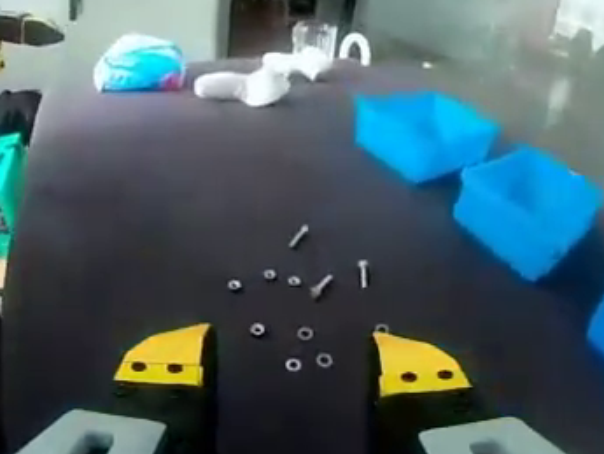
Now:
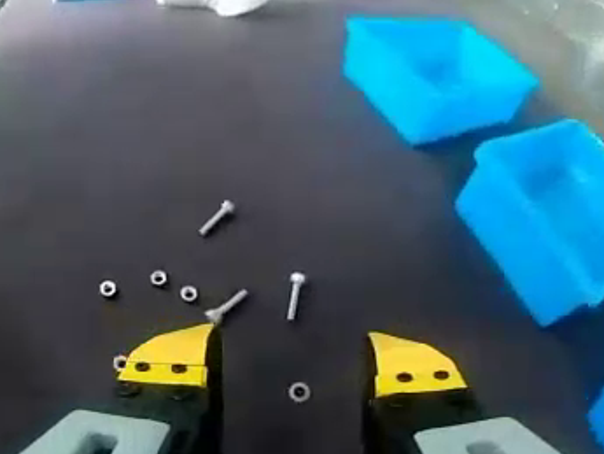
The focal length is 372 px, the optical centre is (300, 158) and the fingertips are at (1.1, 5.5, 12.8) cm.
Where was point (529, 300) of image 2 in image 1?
[520, 268]
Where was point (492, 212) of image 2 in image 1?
[482, 215]
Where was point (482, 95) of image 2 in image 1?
[459, 142]
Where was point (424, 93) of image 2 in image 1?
[418, 146]
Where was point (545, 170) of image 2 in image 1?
[516, 184]
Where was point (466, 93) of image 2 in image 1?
[448, 142]
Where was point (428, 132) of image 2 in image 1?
[426, 173]
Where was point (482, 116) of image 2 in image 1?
[463, 157]
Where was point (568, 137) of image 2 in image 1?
[527, 160]
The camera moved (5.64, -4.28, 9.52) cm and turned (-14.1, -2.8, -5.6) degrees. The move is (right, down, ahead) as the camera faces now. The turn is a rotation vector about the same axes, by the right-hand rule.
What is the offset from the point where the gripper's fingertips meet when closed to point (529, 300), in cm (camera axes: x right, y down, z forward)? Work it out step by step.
Same point in image 1: (520, 268)
Lens distortion: noticeable, but triangulation still works here
With the camera's turn undone = (520, 268) rotated by (14.1, 2.8, 5.6) degrees = (527, 196)
Shift in y = 196 − 300 = -104 px
Pixels from centre = 196 − 158 = 38 px
Depth = (focal length × move down − pixels from centre × move ahead) / shift = (372 × (-4.28) − 38 × 9.52) / (-104) = (-1592.16 − 361.76) / (-104) = -1953.92 / (-104) = 18.8 cm
Right of the camera ≈ 14.4 cm
Down from the camera ≈ 8.9 cm
Offset = (right, down, depth) − fingertips = (14.4, 8.9, 18.8) − (1.1, 5.5, 12.8) = (13.3, 3.4, 6.0) cm
Would the fingertips close on that exact spot? no
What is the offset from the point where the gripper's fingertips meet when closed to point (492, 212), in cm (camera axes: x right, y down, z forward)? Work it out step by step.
Same point in image 1: (482, 215)
Lens distortion: noticeable, but triangulation still works here
With the camera's turn undone = (482, 215) rotated by (14.1, 2.8, 5.6) degrees = (500, 142)
Shift in y = 142 − 212 = -70 px
Pixels from centre = 142 − 158 = -16 px
Depth = (focal length × move down − pixels from centre × move ahead) / shift = (372 × (-4.28) − (-16) × 9.52) / (-70) = (-1592.16 − (-152.32)) / (-70) = -1439.84 / (-70) = 20.6 cm
Right of the camera ≈ 11.9 cm
Down from the camera ≈ 3.4 cm
Offset = (right, down, depth) − fingertips = (11.9, 3.4, 20.6) − (1.1, 5.5, 12.8) = (10.8, -2.1, 7.8) cm
Would the fingertips close on that exact spot? no
